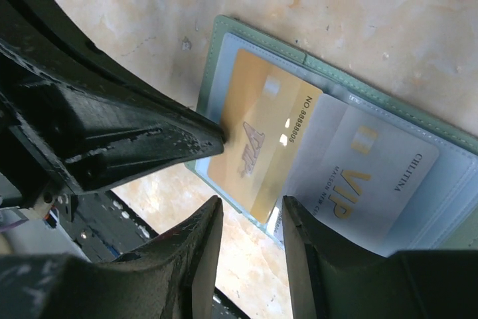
Suppose wrapping paper unrolled sideways across the frame reached the wallet first and the tan-gold credit card at pixel column 271, row 100 second. Which edge, right or left, did it start at? Answer: Right.
Does a push to the right in the image carry the wallet toward or away from the tan-gold credit card at pixel column 271, row 100? Answer: Away from.
